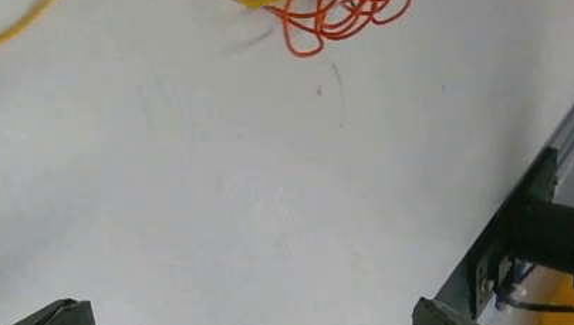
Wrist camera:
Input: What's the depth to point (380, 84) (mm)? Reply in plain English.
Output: Point (380, 84) lies at roughly 343 millimeters from the camera.
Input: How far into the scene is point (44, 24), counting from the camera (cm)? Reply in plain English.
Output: From the viewpoint of this photo, point (44, 24) is 18.3 centimeters away.
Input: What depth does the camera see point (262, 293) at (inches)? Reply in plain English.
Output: The z-distance from the camera to point (262, 293) is 11.6 inches.
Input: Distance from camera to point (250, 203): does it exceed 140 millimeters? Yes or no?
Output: yes
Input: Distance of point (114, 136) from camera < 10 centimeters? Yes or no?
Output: no
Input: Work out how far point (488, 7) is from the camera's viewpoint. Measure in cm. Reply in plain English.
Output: Along the camera's viewing axis, point (488, 7) is 43.3 centimeters out.
